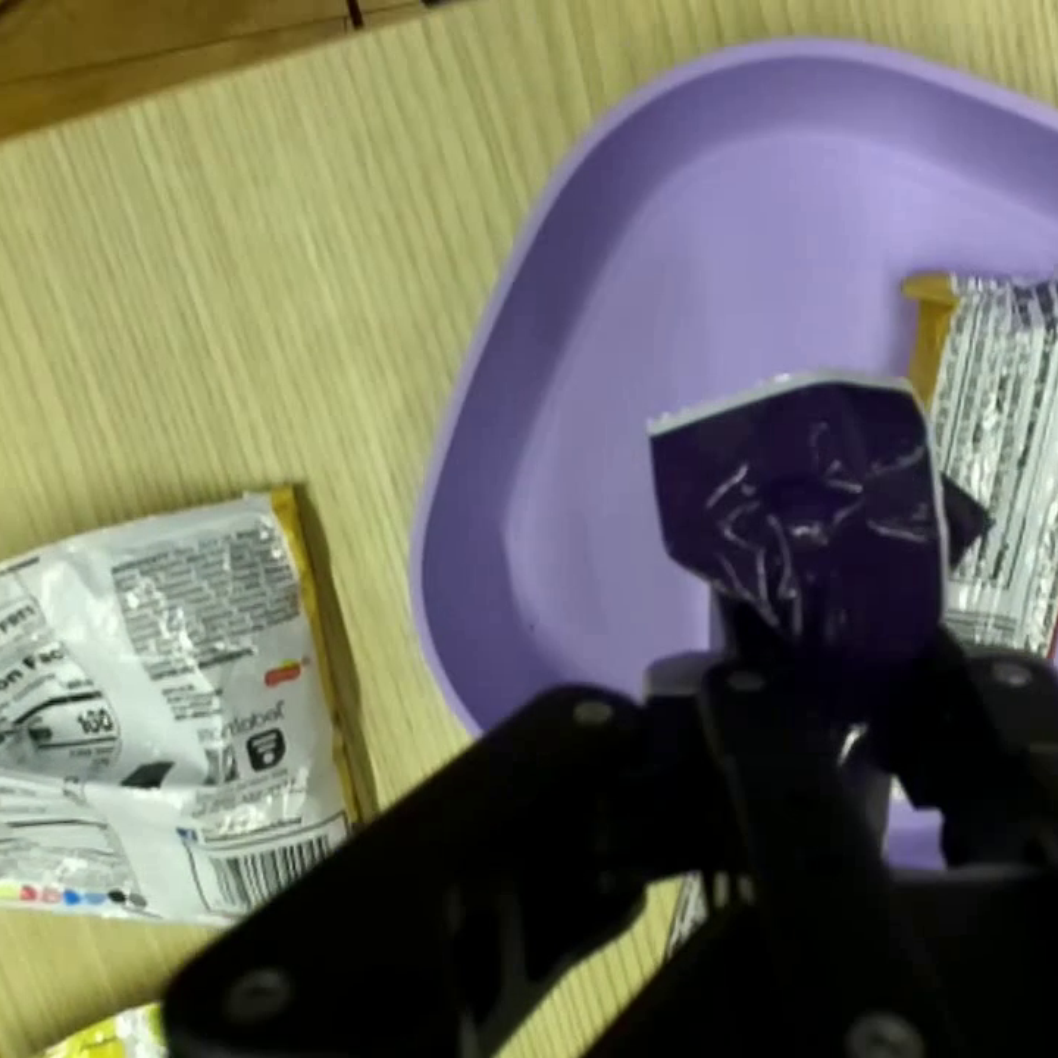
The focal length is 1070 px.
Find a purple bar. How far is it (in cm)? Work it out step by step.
Location: (791, 484)
Edges: (785, 387), (822, 656)
Size in the image = sqrt((822 - 785)^2 + (656 - 387)^2) = 272 px
Real size: about 3.5 cm
Depth = focal length * real size / size in the image = 1070 * 3.5 / 272 = 13.8 cm
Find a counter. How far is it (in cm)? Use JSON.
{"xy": [108, 368], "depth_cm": 28.2}
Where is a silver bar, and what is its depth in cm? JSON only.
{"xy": [1020, 456], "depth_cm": 22.0}
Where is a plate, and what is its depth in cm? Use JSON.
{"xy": [679, 296], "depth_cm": 25.2}
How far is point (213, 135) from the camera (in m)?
0.260
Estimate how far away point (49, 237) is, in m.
0.274
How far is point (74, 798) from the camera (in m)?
0.279
